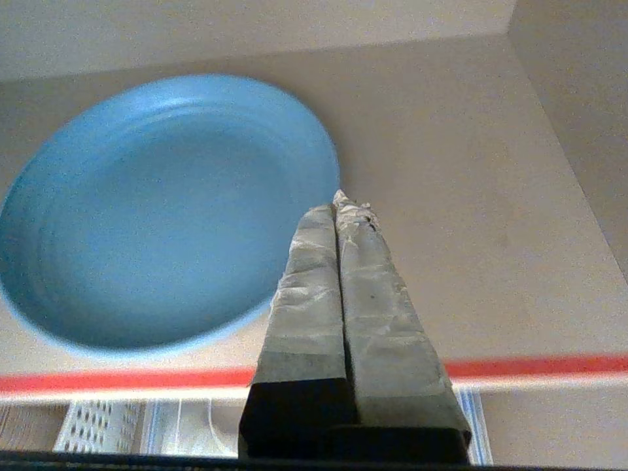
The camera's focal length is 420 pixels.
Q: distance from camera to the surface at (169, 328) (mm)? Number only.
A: 216
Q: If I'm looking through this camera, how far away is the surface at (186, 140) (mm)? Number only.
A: 296
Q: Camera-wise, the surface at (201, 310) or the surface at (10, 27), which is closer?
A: surface at (201, 310)
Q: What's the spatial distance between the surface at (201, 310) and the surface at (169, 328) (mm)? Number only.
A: 19
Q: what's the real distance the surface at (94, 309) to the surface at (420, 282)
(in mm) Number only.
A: 176
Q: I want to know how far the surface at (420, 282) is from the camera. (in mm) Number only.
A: 220
